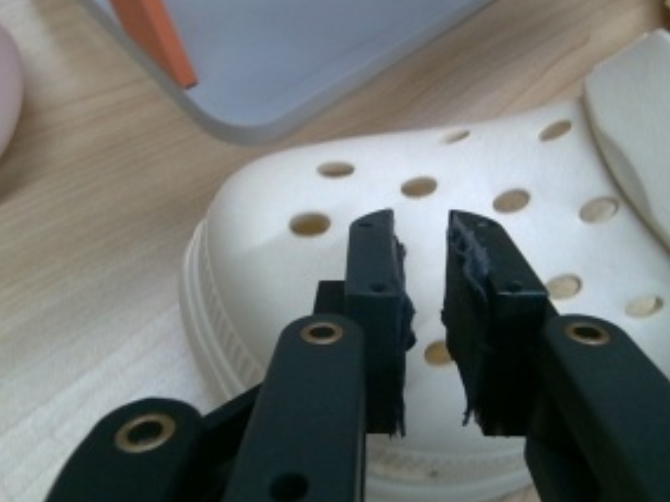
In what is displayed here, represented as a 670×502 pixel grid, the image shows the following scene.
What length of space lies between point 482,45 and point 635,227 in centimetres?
15.9

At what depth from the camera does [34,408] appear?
0.511 ft

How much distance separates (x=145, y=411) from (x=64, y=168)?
0.509ft

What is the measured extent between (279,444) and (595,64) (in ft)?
0.92

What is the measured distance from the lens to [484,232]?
0.303 feet

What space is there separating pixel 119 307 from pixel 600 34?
28.0cm

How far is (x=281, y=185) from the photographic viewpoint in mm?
123

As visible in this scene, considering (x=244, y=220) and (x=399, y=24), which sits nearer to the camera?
(x=244, y=220)

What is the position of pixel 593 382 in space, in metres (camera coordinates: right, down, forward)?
(0.032, 0.016, 0.061)

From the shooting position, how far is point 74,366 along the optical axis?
0.533ft

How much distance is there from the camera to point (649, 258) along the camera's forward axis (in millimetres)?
126

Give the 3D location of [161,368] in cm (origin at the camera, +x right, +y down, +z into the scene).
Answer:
(-5.4, 3.7, 16.6)

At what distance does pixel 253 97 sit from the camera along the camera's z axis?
0.675ft

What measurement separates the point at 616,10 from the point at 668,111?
21.3 cm

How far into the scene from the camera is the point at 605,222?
0.13m

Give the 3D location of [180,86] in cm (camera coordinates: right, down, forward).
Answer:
(-5.9, -6.3, 20.0)

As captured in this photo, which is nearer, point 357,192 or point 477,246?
point 477,246

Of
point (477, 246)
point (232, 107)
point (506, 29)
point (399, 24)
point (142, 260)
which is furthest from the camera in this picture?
point (506, 29)

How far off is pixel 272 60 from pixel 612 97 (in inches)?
5.46

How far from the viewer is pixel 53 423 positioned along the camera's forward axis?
0.15 m

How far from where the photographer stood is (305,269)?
0.355 feet

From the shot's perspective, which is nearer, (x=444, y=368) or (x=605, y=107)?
(x=444, y=368)

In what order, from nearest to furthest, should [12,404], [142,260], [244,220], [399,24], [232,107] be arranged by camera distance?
[244,220] < [12,404] < [142,260] < [232,107] < [399,24]
